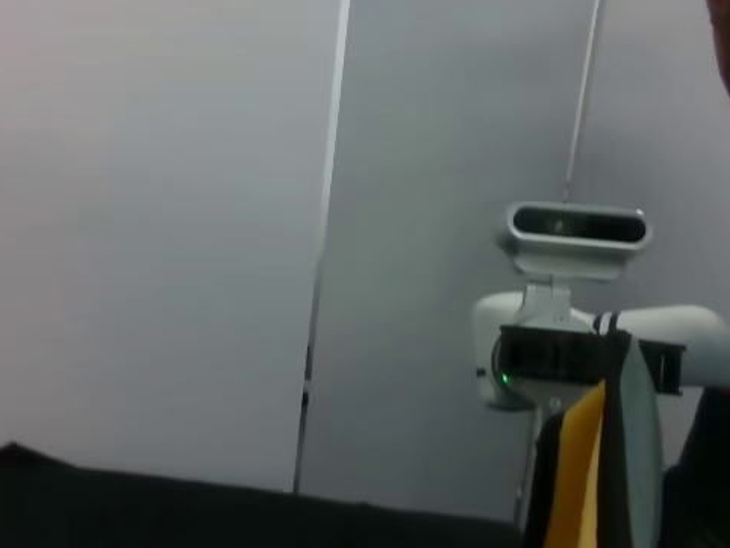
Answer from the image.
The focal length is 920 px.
Question: What's the camera depth reading for the surface at column 436, row 252 (m)?
Answer: 1.44 meters.

Question: How far does the camera sit from the surface at column 12, row 336 (m)?
Answer: 0.89 meters.

Question: closer to camera: the surface at column 352, row 339 or the surface at column 147, row 411?
Answer: The surface at column 147, row 411.

Question: Give me the range from the camera to the surface at column 721, row 127. (in m)
Answer: 1.40 meters.

Question: How long would a straight line from the surface at column 721, row 127 to the surface at column 629, row 97 be (m)?
Answer: 0.14 meters.

Question: What's the z-distance of the surface at column 533, row 87 from the camera (m)?
Answer: 1.40 meters.

Question: Camera distance of the surface at column 629, row 97 (m)?
Answer: 1.39 meters.

